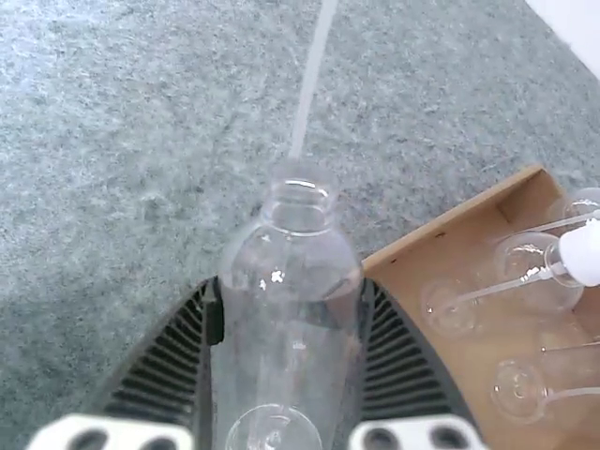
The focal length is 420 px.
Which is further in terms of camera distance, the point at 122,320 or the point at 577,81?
the point at 577,81

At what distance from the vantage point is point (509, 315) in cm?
28.4

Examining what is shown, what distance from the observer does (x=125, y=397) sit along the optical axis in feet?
0.277

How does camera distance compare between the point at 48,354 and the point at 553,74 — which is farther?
the point at 553,74

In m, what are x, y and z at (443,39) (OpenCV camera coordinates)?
(0.119, -0.163, 0.373)

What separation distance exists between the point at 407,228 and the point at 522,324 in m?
0.099

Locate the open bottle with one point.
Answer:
(290, 309)

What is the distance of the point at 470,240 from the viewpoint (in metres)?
0.301

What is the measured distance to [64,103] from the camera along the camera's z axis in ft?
0.916

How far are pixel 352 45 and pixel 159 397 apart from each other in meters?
0.324

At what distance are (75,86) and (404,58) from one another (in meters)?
0.250

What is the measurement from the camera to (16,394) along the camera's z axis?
0.693 ft

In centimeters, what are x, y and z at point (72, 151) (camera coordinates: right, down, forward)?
(-14.8, -4.7, 26.7)

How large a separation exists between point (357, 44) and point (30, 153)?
25.2cm

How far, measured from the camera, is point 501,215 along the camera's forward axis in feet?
1.030

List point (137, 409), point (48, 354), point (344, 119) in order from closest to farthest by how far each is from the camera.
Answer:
1. point (137, 409)
2. point (48, 354)
3. point (344, 119)

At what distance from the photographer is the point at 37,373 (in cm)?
21.7

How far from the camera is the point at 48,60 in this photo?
0.951 ft
